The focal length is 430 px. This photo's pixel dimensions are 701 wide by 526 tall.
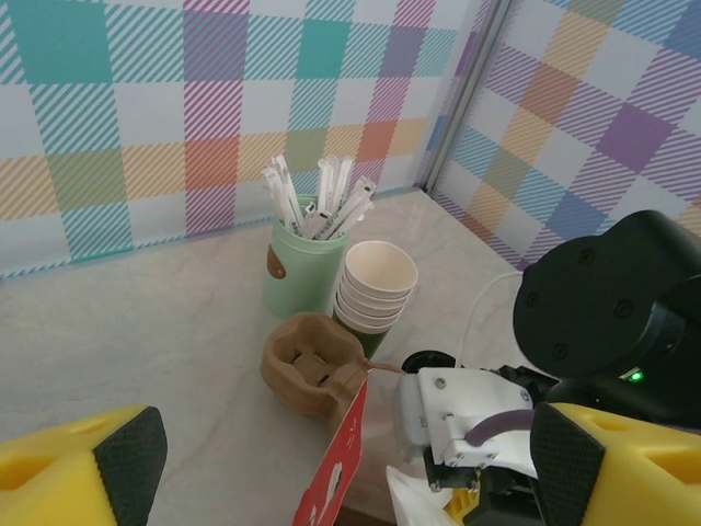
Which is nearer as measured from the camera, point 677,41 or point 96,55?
point 96,55

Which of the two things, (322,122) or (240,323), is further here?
(322,122)

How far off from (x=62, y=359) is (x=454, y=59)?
844 millimetres

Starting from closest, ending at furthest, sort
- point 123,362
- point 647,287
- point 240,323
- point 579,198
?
point 647,287
point 123,362
point 240,323
point 579,198

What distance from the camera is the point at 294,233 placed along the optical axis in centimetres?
56.1

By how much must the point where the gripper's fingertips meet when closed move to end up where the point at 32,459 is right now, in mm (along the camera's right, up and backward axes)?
(-51, 3, 24)

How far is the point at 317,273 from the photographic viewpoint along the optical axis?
1.906 feet

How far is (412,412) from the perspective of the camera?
21.9 cm

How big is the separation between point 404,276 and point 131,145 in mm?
411

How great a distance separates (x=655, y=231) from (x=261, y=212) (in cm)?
72.3

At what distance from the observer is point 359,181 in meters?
0.573

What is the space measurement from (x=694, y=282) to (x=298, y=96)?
2.154 feet

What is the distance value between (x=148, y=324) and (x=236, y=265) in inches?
6.66

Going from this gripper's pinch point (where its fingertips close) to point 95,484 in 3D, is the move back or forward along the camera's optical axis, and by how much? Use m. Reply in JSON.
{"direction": "back", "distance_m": 0.023}

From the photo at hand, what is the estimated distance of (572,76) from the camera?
770 millimetres

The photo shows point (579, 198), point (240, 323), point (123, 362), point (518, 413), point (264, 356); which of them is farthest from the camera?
point (579, 198)

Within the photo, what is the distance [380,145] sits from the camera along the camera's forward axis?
89.7 cm

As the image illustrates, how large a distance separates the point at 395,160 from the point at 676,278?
86.0 cm

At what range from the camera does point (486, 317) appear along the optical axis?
744 mm

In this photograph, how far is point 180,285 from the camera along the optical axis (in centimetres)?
64.1

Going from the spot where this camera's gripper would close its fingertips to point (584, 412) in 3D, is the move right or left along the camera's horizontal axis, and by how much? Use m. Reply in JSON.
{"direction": "right", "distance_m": 0.046}

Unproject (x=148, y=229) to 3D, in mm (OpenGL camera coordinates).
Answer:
(-315, 56, -689)

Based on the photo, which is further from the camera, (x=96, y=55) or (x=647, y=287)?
(x=96, y=55)

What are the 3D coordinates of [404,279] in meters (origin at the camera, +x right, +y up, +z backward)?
(0.073, -0.019, -0.519)

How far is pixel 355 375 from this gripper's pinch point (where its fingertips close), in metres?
0.404

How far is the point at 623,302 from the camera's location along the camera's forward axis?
0.146 metres

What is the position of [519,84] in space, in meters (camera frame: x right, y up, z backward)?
(0.349, 0.357, -0.850)
